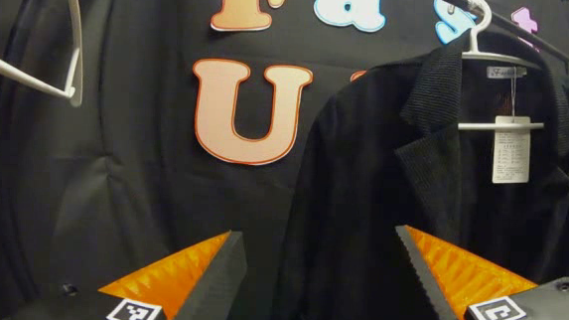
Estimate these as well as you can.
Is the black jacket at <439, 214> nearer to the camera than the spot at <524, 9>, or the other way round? The black jacket at <439, 214>.
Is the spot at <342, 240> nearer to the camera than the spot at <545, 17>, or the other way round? The spot at <342, 240>.
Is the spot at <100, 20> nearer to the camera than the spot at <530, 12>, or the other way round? The spot at <100, 20>.
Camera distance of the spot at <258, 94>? 83.6 cm.
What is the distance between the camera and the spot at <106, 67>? 75.4 cm.
